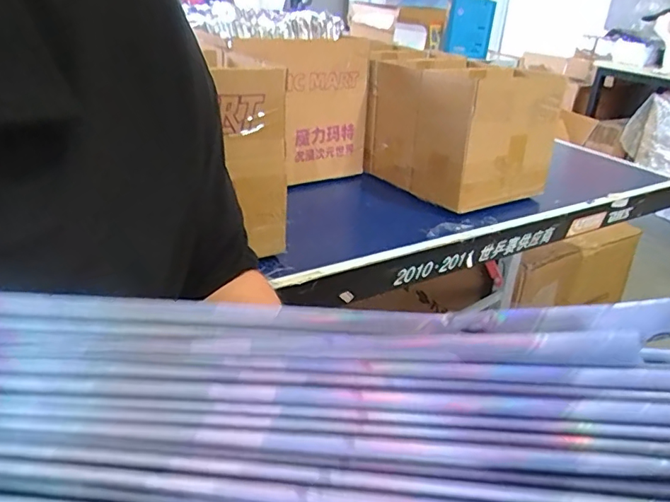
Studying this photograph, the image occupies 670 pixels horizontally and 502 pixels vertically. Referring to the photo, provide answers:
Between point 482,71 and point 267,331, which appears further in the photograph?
point 482,71

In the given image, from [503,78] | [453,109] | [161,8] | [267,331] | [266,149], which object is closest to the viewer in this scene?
[267,331]

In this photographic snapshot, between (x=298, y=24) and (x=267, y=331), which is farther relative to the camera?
(x=298, y=24)

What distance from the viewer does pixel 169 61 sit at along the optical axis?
0.255 meters

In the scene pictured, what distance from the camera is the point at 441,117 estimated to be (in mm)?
769

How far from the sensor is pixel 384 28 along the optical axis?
184.4 centimetres

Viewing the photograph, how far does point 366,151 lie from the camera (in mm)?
931

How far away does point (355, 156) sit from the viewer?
0.931 metres

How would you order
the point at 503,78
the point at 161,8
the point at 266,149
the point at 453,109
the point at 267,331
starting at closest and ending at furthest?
the point at 267,331 < the point at 161,8 < the point at 266,149 < the point at 453,109 < the point at 503,78

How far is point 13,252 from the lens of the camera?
19.1cm

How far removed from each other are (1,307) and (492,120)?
0.734m

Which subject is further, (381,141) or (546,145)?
(381,141)

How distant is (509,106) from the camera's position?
30.76 inches

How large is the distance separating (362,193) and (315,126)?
0.161 metres

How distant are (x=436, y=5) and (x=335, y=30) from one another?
2.930 ft

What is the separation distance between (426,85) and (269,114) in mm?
322

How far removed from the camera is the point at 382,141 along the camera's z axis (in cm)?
89.2

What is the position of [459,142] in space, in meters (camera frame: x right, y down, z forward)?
(0.179, -0.156, 0.746)

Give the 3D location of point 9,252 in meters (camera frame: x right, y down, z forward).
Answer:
(-0.115, 0.001, 0.190)

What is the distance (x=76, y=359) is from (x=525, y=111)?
788mm

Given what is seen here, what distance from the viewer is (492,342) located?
0.088m

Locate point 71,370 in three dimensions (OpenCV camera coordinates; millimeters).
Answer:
(-60, 28, 123)

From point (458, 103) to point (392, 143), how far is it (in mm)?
163
